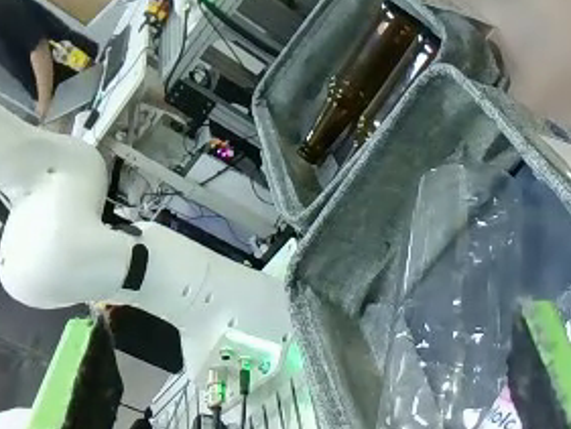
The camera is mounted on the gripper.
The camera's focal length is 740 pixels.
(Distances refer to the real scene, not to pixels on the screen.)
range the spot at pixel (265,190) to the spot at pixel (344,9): 173.3 centimeters
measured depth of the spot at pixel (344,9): 82.7 centimeters
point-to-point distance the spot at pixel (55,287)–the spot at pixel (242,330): 24.4 centimeters
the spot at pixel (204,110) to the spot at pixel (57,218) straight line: 169.9 centimeters
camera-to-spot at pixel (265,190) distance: 254.7 centimeters
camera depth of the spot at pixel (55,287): 83.2 centimeters
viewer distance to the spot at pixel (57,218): 80.3 centimeters
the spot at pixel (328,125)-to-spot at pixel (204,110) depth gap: 167.7 centimeters
